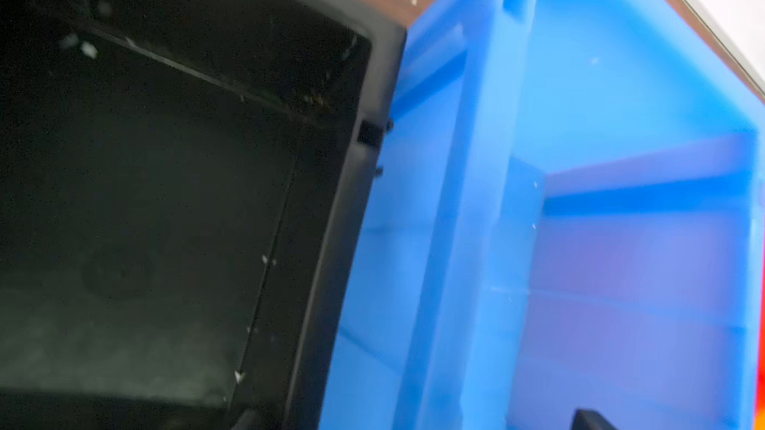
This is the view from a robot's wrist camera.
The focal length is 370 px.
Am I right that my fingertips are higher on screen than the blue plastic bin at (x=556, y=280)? no
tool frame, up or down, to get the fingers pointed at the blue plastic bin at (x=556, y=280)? down
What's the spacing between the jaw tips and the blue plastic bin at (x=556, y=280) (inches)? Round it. 6 inches
